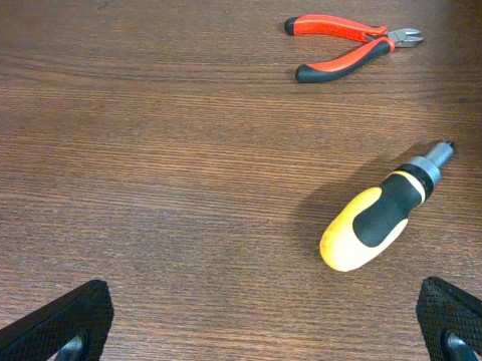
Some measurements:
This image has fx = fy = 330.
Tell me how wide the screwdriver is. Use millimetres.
approximately 24 mm
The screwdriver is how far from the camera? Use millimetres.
approximately 163 mm
